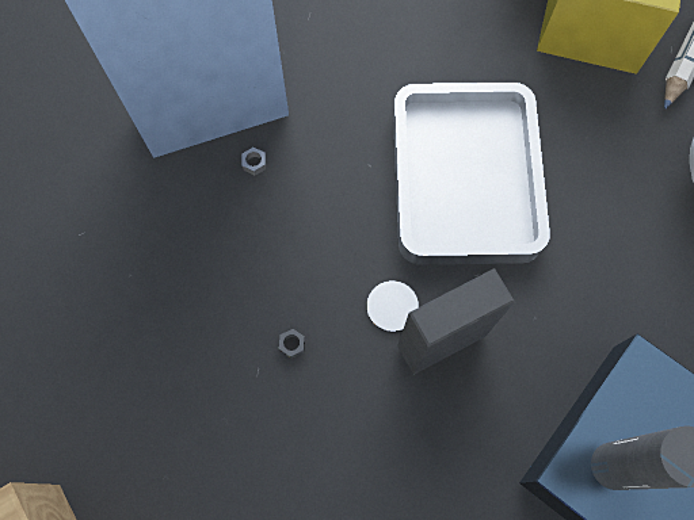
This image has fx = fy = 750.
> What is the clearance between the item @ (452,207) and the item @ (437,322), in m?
0.02
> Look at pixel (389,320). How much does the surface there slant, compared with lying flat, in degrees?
0
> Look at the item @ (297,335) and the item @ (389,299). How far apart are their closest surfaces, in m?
0.03
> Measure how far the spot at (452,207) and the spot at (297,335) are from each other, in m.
0.08
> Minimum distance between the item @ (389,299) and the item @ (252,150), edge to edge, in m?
0.07
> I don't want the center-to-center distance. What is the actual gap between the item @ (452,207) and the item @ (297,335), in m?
0.05
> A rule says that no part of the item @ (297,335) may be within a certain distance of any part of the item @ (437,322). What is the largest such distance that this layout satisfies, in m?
0.04
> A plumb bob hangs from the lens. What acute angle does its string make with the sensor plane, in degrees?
72
